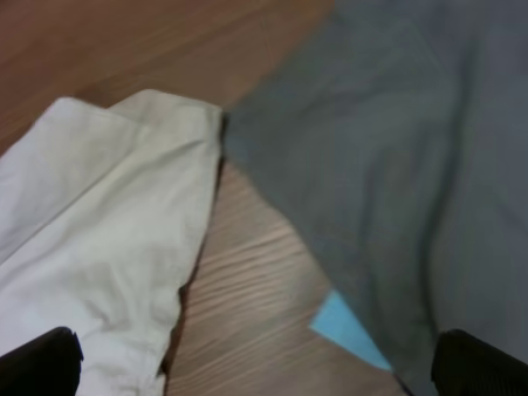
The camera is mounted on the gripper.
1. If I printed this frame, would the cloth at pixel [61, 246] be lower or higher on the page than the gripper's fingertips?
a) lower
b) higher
b
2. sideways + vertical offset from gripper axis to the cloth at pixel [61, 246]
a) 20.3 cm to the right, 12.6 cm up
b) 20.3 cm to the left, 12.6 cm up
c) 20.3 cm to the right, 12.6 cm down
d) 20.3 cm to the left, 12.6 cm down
d
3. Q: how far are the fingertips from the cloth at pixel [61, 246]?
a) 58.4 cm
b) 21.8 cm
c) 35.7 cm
c
